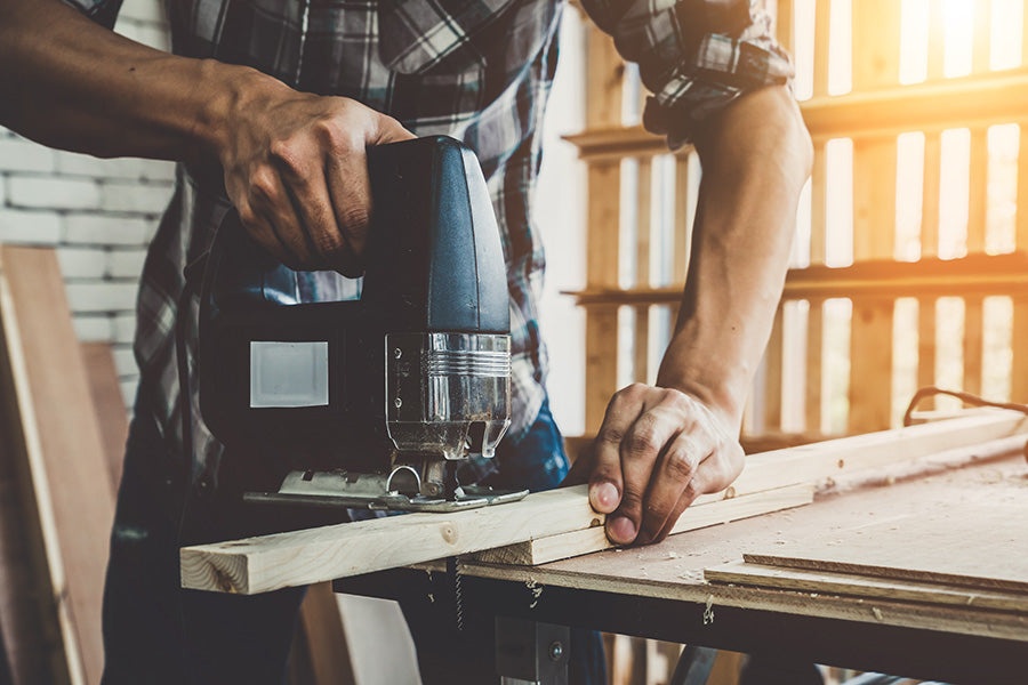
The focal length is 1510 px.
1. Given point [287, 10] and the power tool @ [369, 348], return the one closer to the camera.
The power tool @ [369, 348]
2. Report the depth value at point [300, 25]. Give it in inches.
Around 40.6 in
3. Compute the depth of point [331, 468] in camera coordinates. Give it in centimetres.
Around 89.0 cm
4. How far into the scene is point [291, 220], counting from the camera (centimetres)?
Around 85.5 cm
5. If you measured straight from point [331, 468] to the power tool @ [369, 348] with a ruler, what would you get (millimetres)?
Around 87 mm
